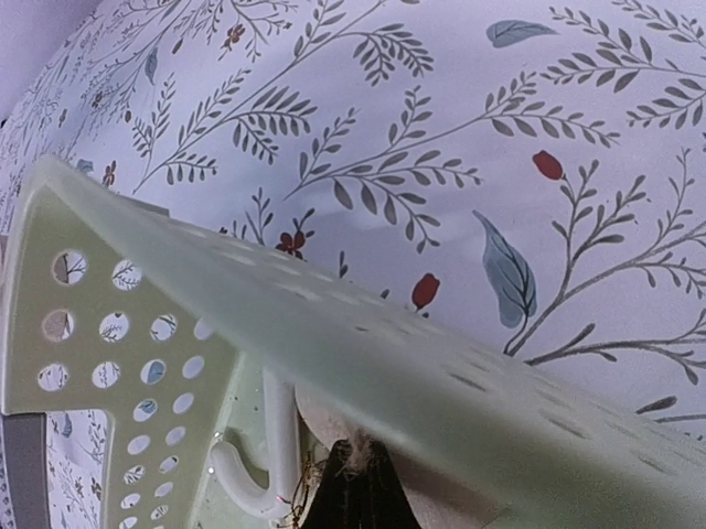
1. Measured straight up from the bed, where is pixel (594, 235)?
Its height is 0.0 centimetres.
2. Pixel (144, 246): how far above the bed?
It's 8.3 centimetres up.
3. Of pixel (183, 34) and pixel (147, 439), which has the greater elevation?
Pixel (147, 439) is higher.
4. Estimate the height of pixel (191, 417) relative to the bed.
It's 1.6 centimetres up.
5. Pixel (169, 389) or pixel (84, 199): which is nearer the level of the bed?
It's pixel (169, 389).
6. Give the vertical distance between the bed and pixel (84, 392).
It's 5.9 centimetres up.
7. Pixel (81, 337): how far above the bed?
Its height is 6.3 centimetres.
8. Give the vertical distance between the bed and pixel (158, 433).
It's 3.0 centimetres up.
